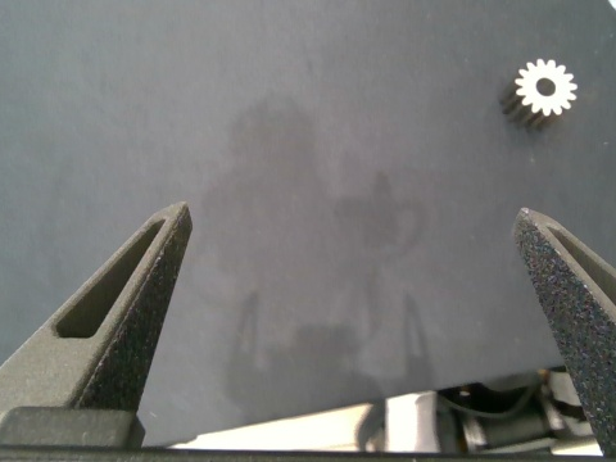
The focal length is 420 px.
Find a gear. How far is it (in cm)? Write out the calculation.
Pixel: (539, 95)
Opposite edges: (518, 71), (557, 116)
Size in pixels = √((557 - 518)² + (116 - 71)²) = 60 px
True size ≈ 4.1 cm
Distance from the camera = focal length · true size / size in pixels = 420 · 4.1 / 60 = 28.7 cm
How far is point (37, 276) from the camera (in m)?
0.284
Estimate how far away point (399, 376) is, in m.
0.276
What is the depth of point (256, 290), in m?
0.285
